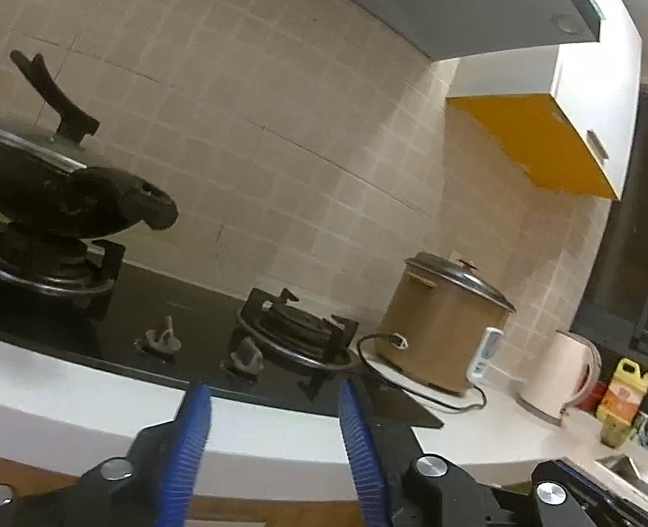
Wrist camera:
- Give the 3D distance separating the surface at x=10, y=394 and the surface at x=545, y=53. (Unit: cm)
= 111.8
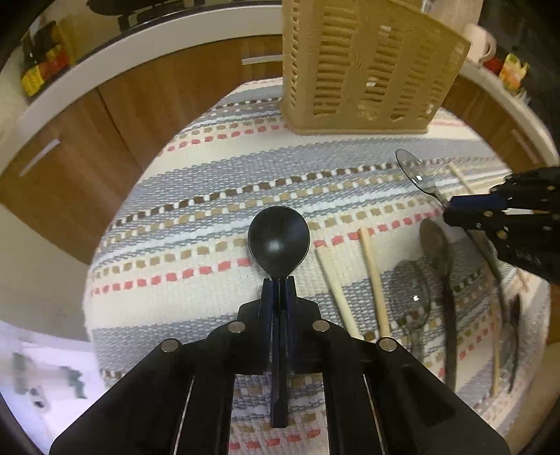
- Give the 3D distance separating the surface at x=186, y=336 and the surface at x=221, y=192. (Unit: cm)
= 10.7
